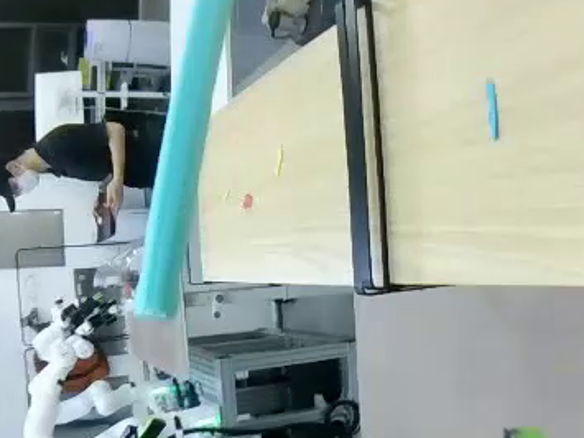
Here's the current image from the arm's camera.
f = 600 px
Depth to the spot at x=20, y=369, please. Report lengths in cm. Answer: 585 centimeters
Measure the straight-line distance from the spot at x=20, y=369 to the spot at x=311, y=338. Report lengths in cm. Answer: 431 centimeters
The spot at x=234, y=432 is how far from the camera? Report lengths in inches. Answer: 89 inches
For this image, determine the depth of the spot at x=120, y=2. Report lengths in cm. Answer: 513 centimeters
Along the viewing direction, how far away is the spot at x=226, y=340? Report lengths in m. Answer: 2.99 meters
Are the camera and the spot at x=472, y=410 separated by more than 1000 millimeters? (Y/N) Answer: N
